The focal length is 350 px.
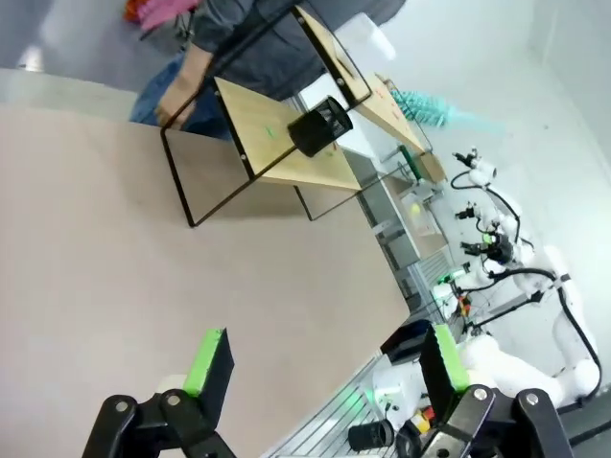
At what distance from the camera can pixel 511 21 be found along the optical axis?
7.832 feet

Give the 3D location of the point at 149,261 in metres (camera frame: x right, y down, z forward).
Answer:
(-0.227, 0.046, 0.470)

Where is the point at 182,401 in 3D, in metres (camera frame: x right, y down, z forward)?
(-0.037, 0.051, 0.090)

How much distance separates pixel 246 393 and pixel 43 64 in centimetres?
212.4

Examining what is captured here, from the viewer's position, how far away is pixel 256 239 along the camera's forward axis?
0.69m

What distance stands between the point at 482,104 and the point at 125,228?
370.8 centimetres

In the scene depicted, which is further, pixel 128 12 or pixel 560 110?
pixel 560 110

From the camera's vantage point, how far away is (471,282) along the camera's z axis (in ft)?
6.54

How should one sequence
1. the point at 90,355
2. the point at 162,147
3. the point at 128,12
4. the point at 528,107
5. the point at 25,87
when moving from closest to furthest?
the point at 90,355 < the point at 162,147 < the point at 25,87 < the point at 128,12 < the point at 528,107

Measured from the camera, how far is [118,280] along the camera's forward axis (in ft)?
1.36

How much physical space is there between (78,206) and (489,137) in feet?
12.00

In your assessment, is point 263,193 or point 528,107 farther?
point 528,107

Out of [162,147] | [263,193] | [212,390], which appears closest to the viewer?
[212,390]

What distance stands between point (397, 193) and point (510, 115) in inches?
79.26

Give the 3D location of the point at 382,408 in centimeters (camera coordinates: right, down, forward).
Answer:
(23.3, 54.3, 93.9)

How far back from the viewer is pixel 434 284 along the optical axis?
214.9 cm

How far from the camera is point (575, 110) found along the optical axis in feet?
8.56

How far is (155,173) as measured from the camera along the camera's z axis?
552mm

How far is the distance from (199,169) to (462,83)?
140.99 inches

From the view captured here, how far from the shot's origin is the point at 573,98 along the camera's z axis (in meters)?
2.57

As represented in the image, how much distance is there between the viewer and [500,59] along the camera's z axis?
2.97m

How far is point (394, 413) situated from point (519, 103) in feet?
11.08

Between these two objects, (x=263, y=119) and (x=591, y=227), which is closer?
(x=263, y=119)
